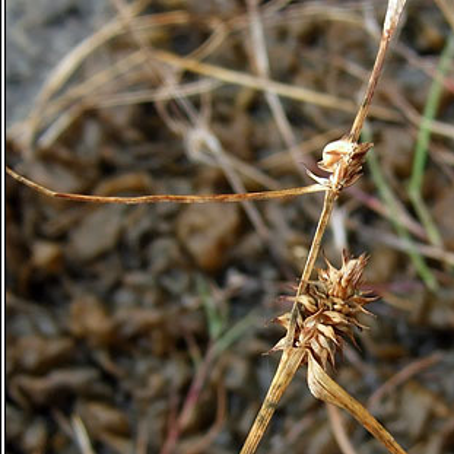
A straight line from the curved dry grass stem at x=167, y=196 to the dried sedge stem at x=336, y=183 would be 0.015 m long.
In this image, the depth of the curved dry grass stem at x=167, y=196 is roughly 0.108 m.
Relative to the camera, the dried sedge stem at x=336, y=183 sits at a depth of 0.108 m.
